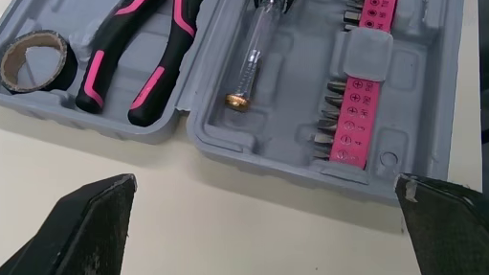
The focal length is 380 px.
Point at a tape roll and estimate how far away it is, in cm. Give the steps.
Location: (61, 79)
Edge pixels: (0, 64), (76, 57)
Apparent size = sqrt((76 - 0)^2 + (64 - 57)^2) = 76 px
Physical size: about 4.2 cm
Depth = focal length * physical size / apparent size = 380 * 4.2 / 76 = 21.0 cm
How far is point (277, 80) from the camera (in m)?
0.197
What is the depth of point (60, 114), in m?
0.188
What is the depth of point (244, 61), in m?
0.200
